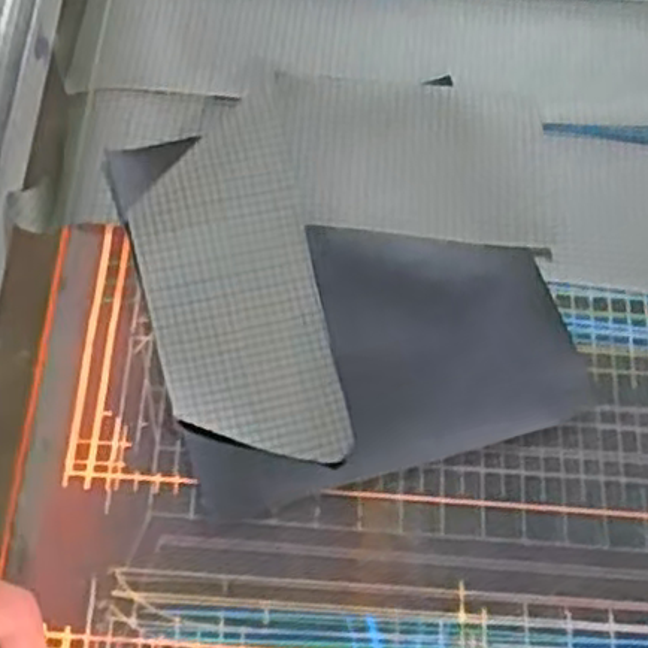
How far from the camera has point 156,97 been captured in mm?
503

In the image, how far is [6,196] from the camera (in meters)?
0.500

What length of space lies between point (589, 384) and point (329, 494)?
5.51 inches

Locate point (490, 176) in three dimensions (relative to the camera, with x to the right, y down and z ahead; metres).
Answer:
(0.089, -0.079, 0.499)

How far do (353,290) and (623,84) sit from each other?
19.8 centimetres

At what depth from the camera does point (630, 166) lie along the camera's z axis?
510 mm

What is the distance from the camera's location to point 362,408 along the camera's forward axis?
459 mm

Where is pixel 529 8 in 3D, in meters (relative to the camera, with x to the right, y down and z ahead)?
(0.120, -0.185, 0.539)

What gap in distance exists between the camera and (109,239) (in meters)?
0.477

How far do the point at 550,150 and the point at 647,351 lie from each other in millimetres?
120

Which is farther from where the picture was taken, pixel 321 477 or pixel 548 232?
pixel 548 232

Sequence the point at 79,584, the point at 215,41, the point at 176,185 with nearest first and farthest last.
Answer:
the point at 79,584, the point at 176,185, the point at 215,41

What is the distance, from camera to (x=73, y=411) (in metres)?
0.452

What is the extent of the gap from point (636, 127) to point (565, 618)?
26.2cm

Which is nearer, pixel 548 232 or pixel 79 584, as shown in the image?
pixel 79 584

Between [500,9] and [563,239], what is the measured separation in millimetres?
148

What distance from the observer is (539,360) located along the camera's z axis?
472 mm

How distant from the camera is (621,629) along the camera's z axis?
17.07 inches

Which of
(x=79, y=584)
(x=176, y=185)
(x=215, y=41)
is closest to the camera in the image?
(x=79, y=584)

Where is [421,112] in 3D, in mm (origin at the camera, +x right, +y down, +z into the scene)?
(54, -116, 508)

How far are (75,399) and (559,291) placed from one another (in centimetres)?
24.8

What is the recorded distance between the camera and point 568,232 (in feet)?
1.617

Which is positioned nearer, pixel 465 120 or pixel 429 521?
pixel 429 521
